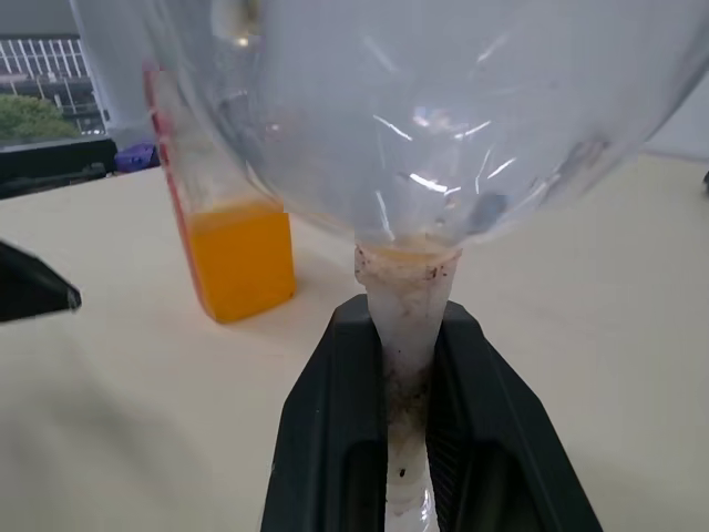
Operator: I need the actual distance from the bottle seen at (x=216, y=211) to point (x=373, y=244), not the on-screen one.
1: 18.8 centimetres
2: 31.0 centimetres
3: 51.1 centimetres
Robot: 1
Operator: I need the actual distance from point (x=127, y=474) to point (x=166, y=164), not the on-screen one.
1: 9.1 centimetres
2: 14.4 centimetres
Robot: 2
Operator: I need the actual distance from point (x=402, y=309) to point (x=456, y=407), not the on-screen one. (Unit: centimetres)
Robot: 1.6 centimetres
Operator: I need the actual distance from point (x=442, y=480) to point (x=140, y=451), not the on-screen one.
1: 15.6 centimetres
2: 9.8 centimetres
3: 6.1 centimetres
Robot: 1
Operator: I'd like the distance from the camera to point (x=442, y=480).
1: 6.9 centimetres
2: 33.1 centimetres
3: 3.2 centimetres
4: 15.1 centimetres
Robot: 1
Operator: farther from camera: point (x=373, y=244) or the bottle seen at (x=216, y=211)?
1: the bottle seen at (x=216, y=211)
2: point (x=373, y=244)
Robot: 1
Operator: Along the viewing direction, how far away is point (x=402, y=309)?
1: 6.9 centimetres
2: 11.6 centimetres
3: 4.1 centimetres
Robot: 1
